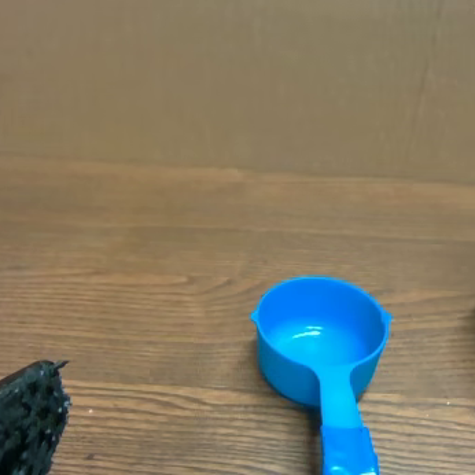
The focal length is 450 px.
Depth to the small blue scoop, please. 339 millimetres
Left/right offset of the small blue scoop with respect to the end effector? 30 millimetres to the right
